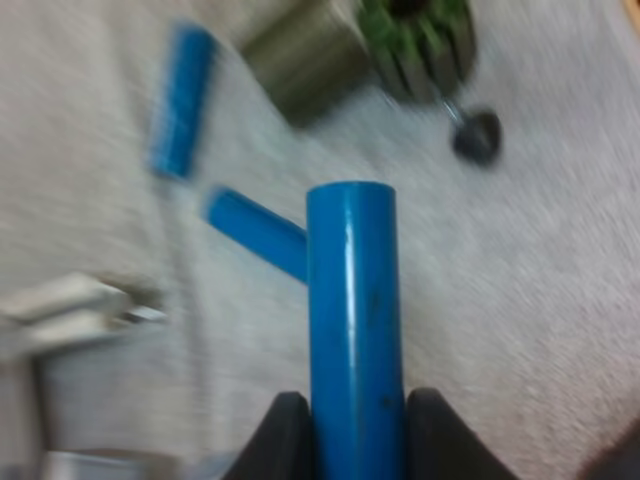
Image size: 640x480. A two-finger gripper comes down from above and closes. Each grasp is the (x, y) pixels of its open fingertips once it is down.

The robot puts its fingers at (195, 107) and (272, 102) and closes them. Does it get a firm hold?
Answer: No

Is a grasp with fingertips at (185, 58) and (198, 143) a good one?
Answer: No

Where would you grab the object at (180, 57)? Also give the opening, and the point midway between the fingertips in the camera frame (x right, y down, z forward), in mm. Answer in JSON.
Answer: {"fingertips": [[153, 105], [226, 110]], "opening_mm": 38, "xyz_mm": [-64, -64, 273]}

